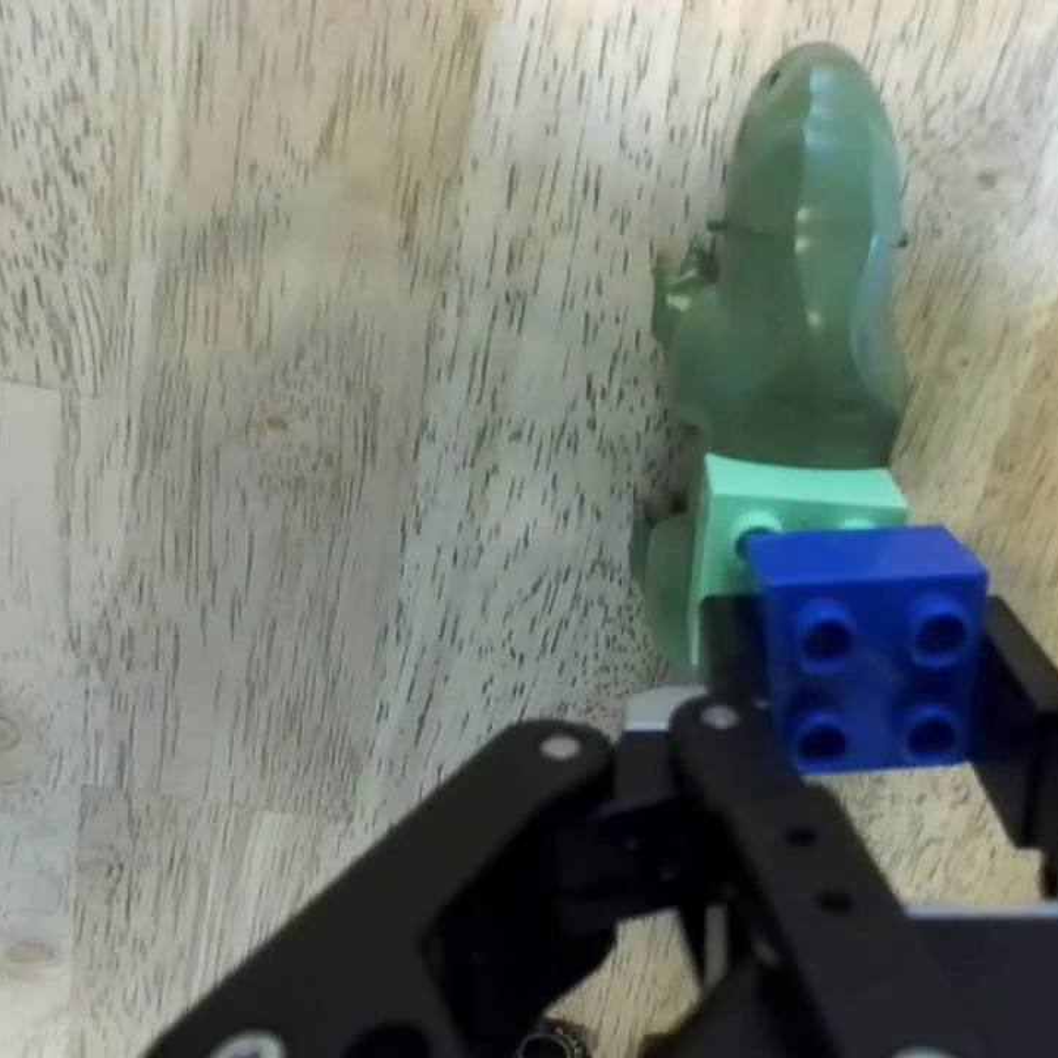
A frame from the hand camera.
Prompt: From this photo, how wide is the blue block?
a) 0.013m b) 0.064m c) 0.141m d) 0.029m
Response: d) 0.029m

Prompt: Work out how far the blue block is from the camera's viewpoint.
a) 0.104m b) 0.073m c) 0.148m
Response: c) 0.148m

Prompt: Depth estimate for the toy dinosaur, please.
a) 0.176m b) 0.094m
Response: a) 0.176m

